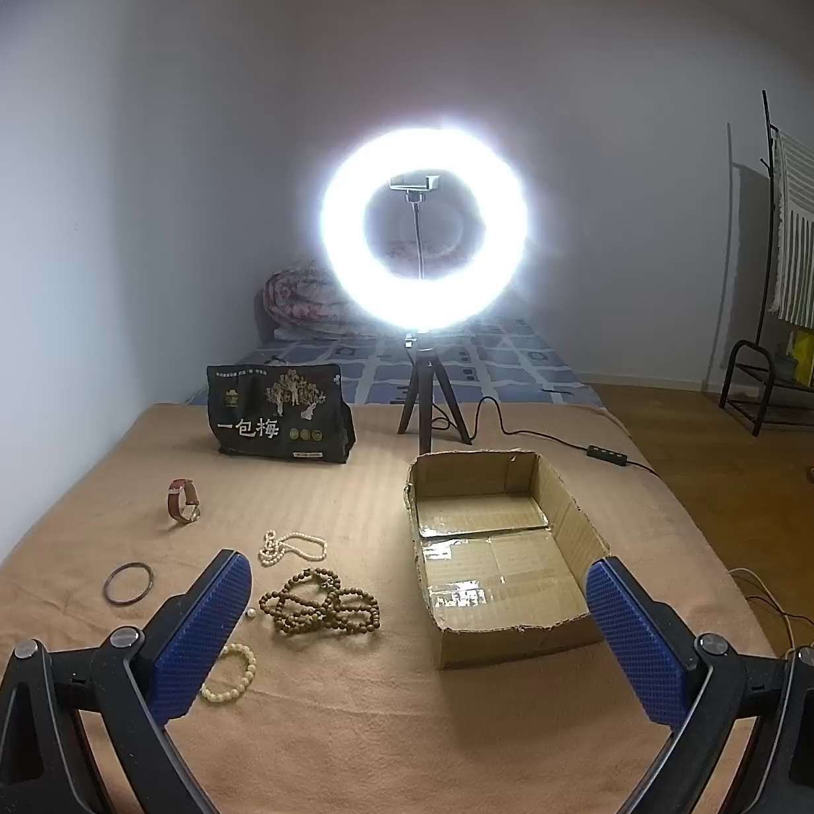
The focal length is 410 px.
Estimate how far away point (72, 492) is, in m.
0.496
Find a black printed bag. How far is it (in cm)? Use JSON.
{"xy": [263, 409], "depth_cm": 60.1}
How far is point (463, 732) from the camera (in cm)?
24.9
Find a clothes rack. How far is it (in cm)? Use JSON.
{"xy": [739, 407], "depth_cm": 160.4}
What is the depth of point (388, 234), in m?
0.520
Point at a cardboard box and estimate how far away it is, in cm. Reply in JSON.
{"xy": [504, 543], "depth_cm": 44.0}
